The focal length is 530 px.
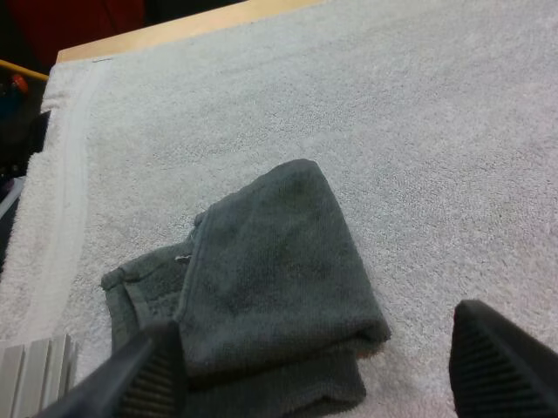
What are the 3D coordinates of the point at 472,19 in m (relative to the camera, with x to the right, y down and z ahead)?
(0.146, -0.159, 0.428)

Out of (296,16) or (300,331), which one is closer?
(300,331)

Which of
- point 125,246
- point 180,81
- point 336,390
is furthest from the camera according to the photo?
point 180,81

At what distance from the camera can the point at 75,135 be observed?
1.401 feet

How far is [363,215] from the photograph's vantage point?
0.327 metres

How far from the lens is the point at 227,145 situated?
0.388m

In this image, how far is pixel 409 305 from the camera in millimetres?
283

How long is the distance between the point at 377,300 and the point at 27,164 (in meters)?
0.293

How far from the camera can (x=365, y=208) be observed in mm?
330

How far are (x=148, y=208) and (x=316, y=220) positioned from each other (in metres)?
0.132

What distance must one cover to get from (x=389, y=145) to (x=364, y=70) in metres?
0.085

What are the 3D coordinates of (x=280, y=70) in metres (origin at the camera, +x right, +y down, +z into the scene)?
(-0.007, -0.120, 0.430)

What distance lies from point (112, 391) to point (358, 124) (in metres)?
0.323

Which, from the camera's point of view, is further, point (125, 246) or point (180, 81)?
point (180, 81)

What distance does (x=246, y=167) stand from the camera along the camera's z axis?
1.214ft

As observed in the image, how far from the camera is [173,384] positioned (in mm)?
97

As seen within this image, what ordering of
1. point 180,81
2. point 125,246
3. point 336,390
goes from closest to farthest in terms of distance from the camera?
point 336,390 < point 125,246 < point 180,81

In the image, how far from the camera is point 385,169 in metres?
0.347

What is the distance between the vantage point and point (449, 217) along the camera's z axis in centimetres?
31.5

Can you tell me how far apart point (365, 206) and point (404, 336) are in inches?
3.55

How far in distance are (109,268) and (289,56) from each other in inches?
8.91

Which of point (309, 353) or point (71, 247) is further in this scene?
point (71, 247)

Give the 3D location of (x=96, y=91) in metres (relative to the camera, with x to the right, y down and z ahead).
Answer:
(-0.166, -0.108, 0.459)
